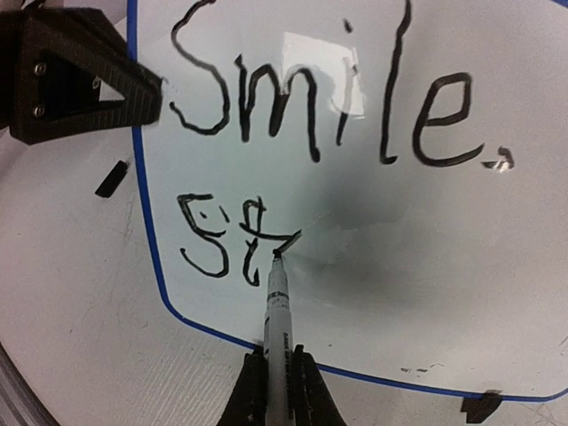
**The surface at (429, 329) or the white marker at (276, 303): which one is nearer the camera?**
white marker at (276, 303)

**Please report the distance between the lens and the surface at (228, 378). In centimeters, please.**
19.3

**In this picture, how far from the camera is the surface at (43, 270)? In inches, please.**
9.5

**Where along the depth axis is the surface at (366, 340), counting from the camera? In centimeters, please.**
14.9

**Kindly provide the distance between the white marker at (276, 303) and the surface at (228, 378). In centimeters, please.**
12.1

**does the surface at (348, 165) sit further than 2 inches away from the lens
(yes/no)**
yes

